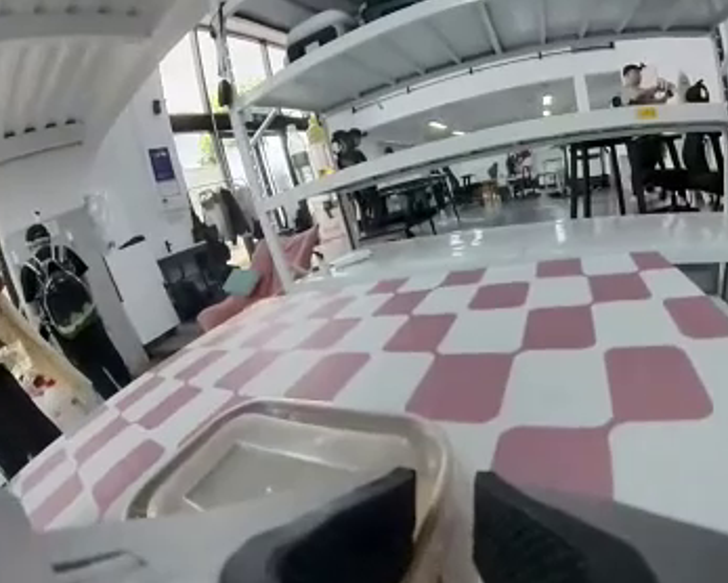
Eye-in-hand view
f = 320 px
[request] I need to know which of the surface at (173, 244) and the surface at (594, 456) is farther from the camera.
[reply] the surface at (173, 244)
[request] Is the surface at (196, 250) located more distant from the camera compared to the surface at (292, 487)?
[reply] yes
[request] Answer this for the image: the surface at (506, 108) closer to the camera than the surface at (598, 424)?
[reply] no
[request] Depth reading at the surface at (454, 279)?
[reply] 48.3cm
